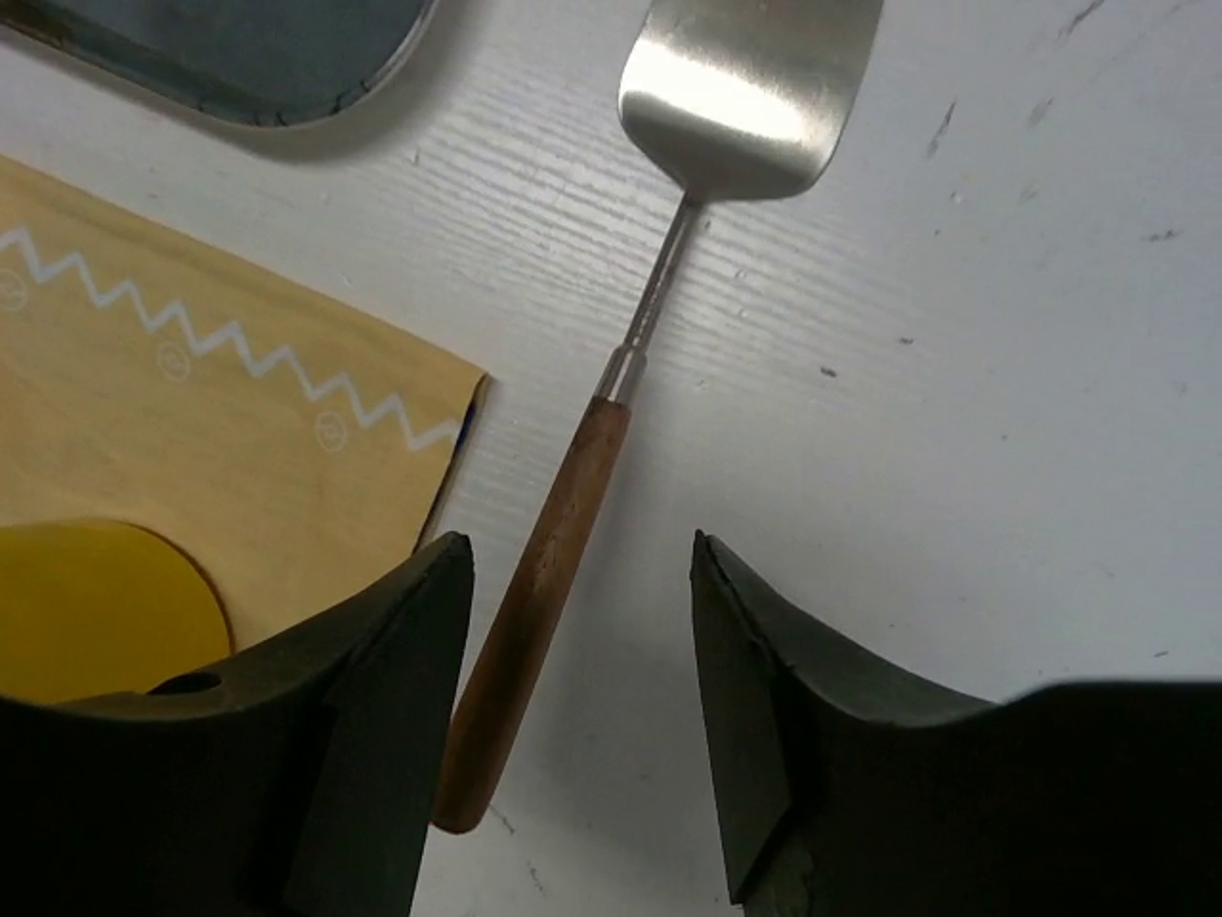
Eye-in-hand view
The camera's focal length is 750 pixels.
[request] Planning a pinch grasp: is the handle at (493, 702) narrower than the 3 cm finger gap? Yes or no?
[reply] Yes.
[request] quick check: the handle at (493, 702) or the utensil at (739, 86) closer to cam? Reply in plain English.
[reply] Of the handle at (493, 702) and the utensil at (739, 86), the one in front from the camera's view is the handle.
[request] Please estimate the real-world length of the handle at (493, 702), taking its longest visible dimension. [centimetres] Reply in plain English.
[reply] Measured end to end, the handle at (493, 702) is approximately 9.9 cm.
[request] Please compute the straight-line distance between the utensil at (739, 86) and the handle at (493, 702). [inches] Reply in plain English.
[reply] The actual distance between the utensil at (739, 86) and the handle at (493, 702) is close to 6.5 in.
